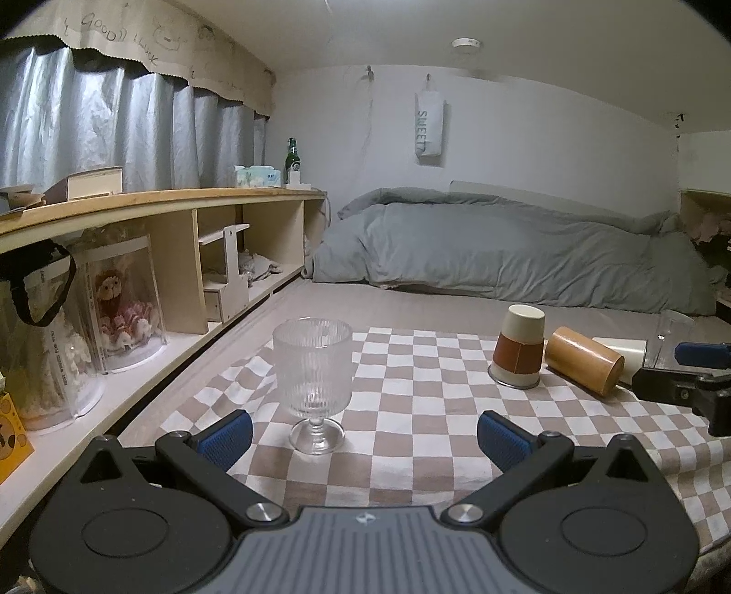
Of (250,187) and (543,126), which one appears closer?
(250,187)

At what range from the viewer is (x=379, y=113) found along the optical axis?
130.2cm

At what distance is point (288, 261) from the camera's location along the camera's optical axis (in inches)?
48.87

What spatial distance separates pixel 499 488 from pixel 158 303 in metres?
0.64

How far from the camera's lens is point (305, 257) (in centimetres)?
129.5

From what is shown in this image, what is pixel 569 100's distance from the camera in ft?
3.75

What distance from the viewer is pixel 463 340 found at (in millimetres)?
593

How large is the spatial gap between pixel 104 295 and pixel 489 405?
651mm

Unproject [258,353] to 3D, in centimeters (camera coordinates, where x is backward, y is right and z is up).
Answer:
(-56.4, -18.3, -3.4)

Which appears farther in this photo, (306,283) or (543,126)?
(543,126)

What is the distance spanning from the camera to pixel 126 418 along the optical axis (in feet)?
1.35

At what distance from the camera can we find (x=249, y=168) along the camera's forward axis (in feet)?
3.33

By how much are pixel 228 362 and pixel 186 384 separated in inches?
3.87

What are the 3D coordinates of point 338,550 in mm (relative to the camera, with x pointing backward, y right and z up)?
(-51, -5, -38)

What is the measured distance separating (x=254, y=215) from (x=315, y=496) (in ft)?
3.80

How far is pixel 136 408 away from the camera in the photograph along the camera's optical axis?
44.0 cm

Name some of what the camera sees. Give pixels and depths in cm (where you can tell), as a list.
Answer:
- grey duvet (503, 247): 114.5 cm
- ribbed stemmed glass (313, 379)
- low wooden shelf (183, 256): 56.3 cm
- orange cup (583, 360): 42.7 cm
- checkered cloth (411, 402): 41.3 cm

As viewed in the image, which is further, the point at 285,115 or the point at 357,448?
the point at 285,115
